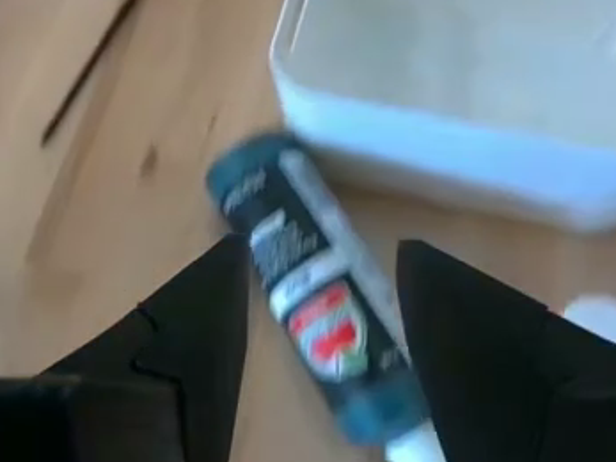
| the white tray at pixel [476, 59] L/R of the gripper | right |
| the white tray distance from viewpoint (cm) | 33.7 |
